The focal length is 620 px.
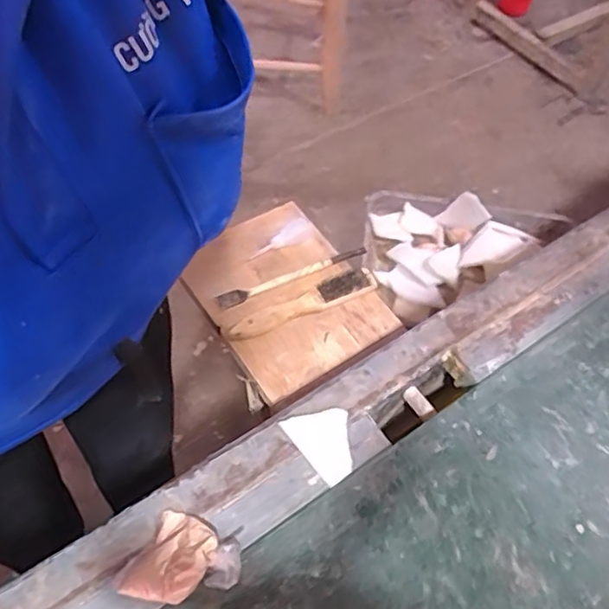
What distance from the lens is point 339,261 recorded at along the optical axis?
0.782m

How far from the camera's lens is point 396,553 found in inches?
19.34

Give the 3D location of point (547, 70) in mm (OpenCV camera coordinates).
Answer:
(720, -694, 1827)

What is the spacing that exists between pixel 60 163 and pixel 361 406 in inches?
15.23

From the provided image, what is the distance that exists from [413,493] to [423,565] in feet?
0.188

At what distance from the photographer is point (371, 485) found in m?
0.520

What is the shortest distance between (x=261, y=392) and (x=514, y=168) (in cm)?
127.5

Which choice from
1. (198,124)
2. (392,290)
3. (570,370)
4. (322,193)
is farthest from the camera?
(322,193)

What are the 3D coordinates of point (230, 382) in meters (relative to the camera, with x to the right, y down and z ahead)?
(-0.152, 0.161, 1.266)

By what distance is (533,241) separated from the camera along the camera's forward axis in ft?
3.414

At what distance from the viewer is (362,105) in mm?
1822

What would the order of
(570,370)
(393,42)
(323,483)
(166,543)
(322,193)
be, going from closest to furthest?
(166,543) < (323,483) < (570,370) < (322,193) < (393,42)

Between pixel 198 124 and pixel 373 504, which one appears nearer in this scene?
pixel 198 124

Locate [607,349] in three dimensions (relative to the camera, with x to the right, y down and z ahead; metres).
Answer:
(0.305, 0.045, 0.619)

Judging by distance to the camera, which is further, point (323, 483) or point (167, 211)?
point (323, 483)

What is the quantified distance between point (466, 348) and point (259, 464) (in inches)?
9.10

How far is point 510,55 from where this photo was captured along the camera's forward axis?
184.5cm

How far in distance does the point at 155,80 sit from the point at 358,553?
392 mm

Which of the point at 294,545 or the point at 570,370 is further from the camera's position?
the point at 570,370

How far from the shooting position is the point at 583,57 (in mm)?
1819

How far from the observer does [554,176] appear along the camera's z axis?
1667mm

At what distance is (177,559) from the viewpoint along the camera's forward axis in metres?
0.455

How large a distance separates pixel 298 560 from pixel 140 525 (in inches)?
5.05
